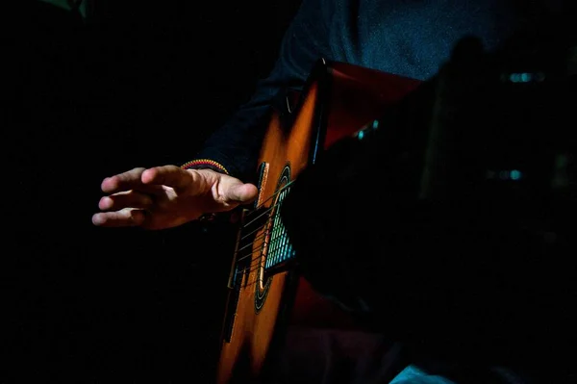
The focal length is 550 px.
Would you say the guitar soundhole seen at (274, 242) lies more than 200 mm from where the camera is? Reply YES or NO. YES.
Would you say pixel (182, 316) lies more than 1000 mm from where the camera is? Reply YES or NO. NO.
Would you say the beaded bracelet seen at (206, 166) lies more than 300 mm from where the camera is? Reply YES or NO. YES.
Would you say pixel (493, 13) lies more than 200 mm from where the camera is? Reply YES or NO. YES.
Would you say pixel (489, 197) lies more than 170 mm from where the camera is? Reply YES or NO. YES.
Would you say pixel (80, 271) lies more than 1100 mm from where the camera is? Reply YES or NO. NO.
